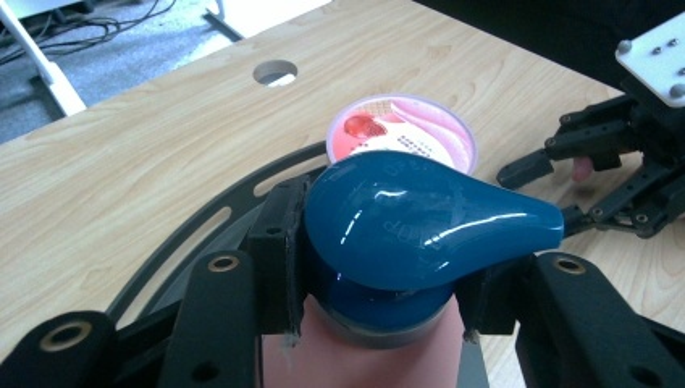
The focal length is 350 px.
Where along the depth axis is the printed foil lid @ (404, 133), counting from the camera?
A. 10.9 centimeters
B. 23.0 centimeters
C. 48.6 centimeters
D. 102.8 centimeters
B. 23.0 centimeters
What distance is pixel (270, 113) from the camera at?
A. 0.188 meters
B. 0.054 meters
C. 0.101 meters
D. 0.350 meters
D. 0.350 meters
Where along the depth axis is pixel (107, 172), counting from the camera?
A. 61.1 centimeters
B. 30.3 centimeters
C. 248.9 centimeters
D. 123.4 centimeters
B. 30.3 centimeters
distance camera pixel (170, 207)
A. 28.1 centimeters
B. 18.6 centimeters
A. 28.1 centimeters
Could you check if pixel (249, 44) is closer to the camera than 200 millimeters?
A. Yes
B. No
B. No
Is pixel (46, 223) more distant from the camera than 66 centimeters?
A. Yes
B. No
B. No
